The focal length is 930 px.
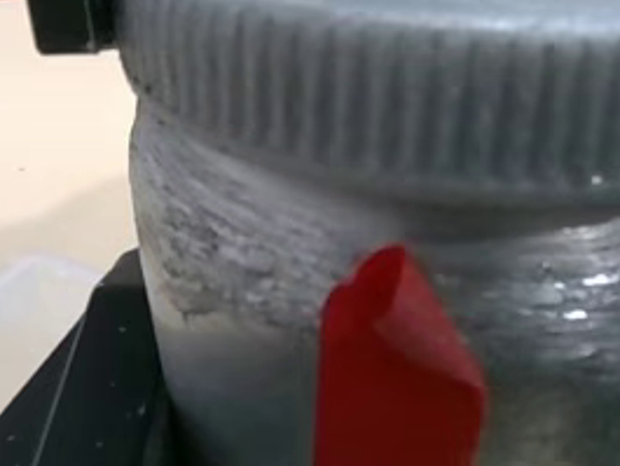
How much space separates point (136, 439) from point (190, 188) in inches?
0.72

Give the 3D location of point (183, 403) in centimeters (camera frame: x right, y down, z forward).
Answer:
(-0.9, 1.2, 6.7)

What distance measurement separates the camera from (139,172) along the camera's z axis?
0.209 ft

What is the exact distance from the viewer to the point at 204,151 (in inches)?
2.28

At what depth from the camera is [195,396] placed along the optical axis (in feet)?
0.213

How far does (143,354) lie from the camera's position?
0.070 metres

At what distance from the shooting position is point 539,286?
5.5 cm

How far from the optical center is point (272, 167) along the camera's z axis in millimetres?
56

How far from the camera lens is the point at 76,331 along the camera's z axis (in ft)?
0.240

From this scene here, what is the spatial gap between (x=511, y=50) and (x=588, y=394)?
2.2 centimetres

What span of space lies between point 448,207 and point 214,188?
0.049ft

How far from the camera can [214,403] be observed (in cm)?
6.4

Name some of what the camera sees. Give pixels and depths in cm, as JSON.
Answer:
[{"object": "jar", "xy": [515, 457], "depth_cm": 5.8}]

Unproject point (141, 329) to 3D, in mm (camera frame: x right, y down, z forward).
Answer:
(-13, 7, 72)
